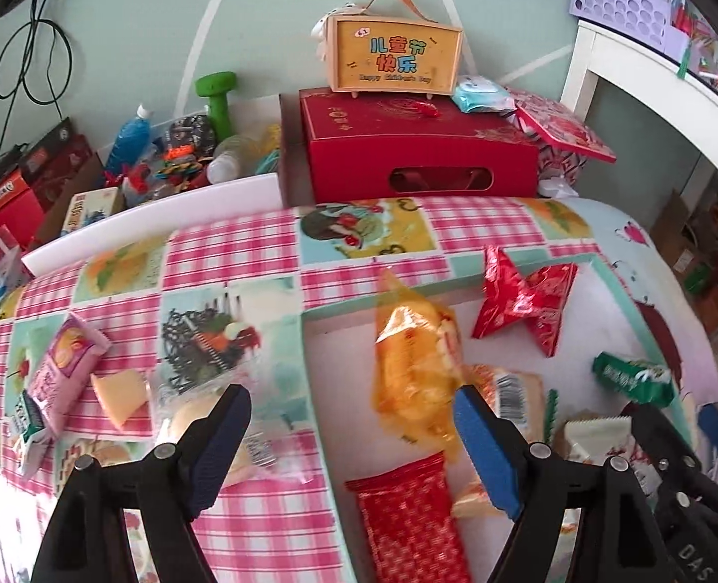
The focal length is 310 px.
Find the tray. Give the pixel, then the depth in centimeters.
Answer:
(607, 276), 23.6 centimeters

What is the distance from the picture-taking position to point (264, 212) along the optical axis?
0.304m

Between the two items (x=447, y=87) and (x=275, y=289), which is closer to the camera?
(x=275, y=289)

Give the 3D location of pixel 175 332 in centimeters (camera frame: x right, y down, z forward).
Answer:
(-14.8, 3.2, 21.4)

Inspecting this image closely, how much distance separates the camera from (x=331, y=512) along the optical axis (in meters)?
0.151

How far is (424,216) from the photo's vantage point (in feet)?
0.945

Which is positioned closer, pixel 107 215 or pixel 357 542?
pixel 357 542

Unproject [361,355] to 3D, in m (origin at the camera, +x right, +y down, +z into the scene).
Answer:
(0.002, 0.045, 0.212)

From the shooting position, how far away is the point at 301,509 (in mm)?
151

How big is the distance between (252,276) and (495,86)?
0.494 meters

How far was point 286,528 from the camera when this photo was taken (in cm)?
14.2

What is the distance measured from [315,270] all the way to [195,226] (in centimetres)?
15.4

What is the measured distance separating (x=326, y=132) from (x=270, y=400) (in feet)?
0.995

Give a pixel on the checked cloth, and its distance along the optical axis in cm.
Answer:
(231,250), 25.6 cm

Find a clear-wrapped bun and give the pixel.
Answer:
(191, 414)

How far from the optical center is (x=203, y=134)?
42.3 centimetres

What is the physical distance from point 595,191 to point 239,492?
117.0 centimetres

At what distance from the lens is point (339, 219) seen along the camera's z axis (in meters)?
0.280

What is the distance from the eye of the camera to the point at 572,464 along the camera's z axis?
0.060 m
